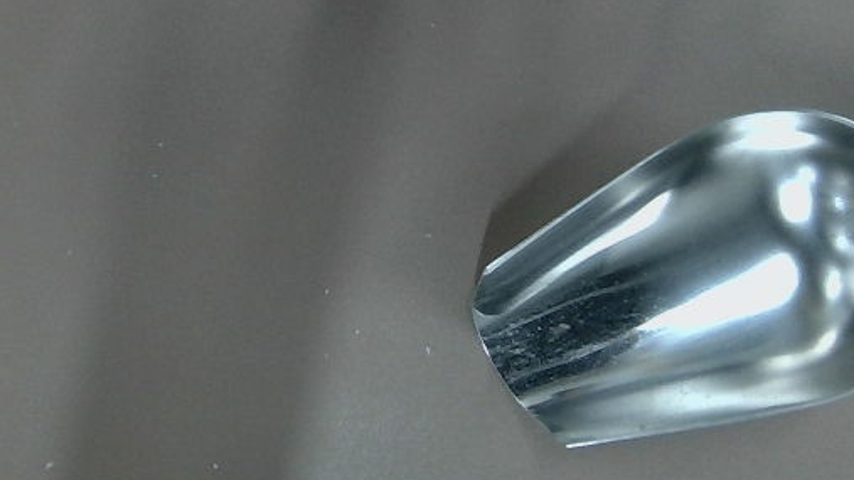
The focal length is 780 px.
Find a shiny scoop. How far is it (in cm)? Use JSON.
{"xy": [731, 283], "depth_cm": 26.6}
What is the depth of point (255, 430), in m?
0.29
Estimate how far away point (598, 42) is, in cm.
27.9
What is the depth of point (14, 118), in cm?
29.2
